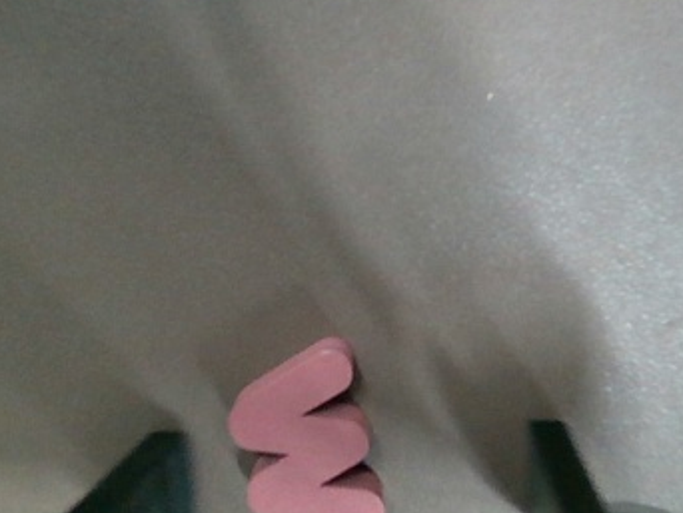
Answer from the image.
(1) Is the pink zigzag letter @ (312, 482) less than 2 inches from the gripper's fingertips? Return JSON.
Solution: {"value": true}
